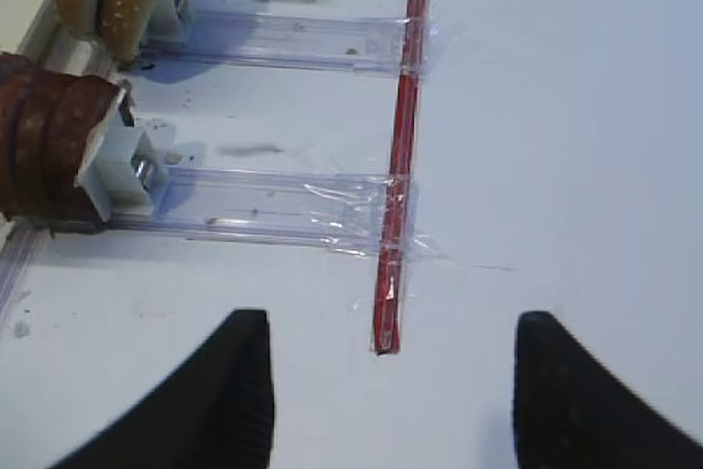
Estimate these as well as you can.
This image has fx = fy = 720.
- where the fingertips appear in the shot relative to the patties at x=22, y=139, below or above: Below.
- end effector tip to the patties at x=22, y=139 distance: 22.2 centimeters.
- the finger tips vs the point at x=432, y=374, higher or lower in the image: Higher.
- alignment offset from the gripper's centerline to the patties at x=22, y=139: 14.5 centimeters left, 2.7 centimeters down.
